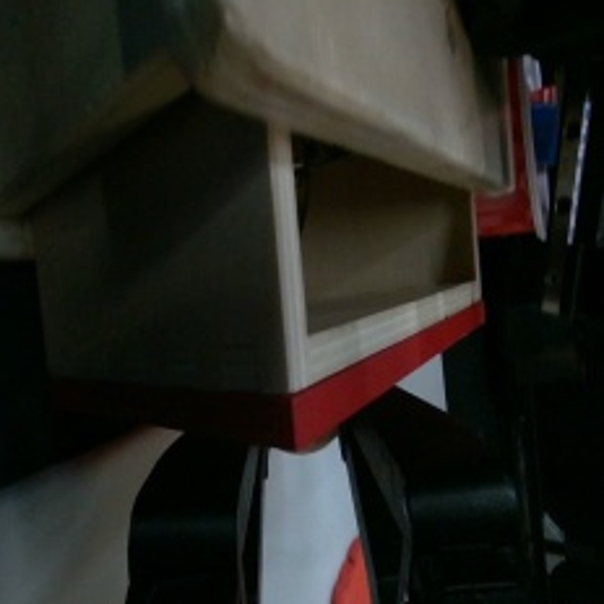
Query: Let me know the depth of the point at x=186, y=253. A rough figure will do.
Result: 7 cm.
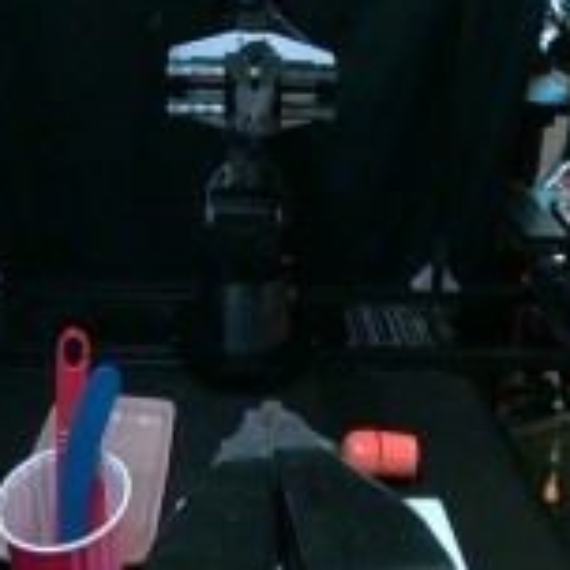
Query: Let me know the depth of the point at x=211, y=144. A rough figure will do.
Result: 90 cm.
